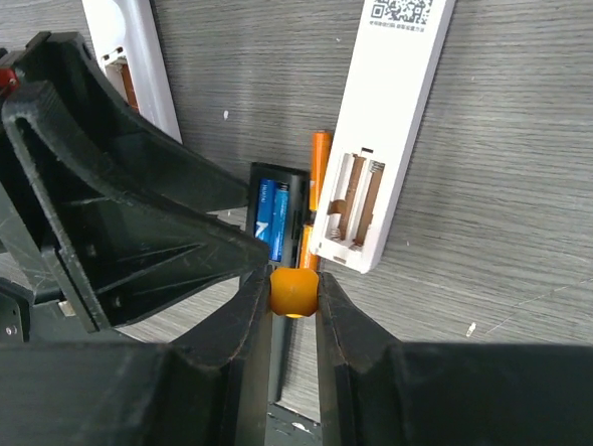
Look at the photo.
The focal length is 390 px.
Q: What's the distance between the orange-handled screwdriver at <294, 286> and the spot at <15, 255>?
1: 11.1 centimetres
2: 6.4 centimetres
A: 1
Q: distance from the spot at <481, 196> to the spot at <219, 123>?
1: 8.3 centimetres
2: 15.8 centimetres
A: 2
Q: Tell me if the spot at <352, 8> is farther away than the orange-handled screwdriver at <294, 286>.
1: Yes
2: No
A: 1
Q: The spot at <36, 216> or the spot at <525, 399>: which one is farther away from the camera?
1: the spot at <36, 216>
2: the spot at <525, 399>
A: 1
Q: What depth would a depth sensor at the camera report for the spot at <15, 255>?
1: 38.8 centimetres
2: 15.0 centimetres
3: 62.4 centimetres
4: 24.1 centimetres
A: 2
